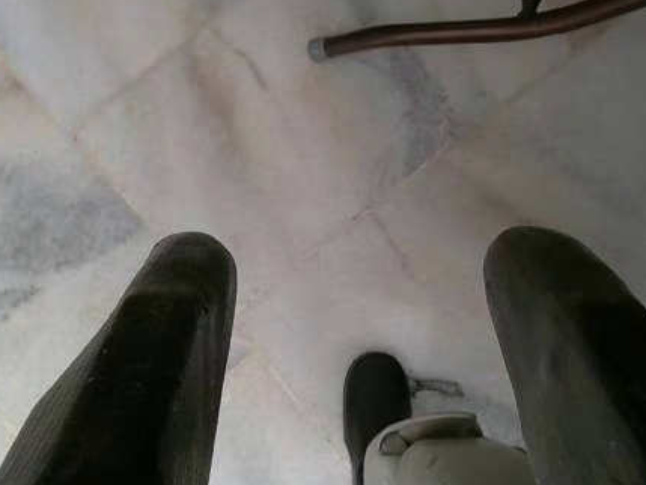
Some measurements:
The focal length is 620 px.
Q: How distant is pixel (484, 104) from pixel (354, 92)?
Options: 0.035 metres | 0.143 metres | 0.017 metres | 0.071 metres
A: 0.143 metres
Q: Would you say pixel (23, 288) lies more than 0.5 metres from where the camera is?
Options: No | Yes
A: Yes
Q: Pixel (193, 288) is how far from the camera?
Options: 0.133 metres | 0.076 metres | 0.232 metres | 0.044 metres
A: 0.076 metres
